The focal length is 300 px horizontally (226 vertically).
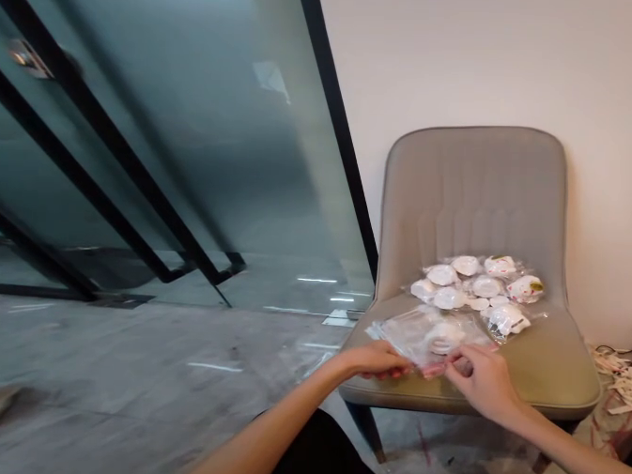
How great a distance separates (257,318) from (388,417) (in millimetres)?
883

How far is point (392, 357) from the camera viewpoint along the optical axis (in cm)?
39.8

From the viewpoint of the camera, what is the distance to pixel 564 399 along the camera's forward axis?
0.297 meters

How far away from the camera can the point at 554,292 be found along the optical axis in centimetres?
50.4

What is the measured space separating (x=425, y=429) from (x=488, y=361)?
63.9 centimetres

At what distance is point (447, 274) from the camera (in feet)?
1.952

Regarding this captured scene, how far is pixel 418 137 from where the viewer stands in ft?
2.103

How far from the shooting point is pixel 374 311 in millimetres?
671

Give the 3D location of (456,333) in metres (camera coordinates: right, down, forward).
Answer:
(0.230, 0.228, 0.468)

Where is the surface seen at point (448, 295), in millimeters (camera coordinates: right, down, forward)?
(256, 161, 566)

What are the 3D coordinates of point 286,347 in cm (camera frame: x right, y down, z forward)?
(-11.6, 57.9, 125.8)

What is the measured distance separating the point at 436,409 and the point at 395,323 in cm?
22.7

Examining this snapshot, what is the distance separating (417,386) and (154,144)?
114.2cm

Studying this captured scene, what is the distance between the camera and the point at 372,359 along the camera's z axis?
37.4 centimetres

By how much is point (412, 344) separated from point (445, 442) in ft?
1.732

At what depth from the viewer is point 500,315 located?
48.6 cm

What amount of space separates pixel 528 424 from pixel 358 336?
374 mm

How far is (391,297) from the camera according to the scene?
0.690 meters
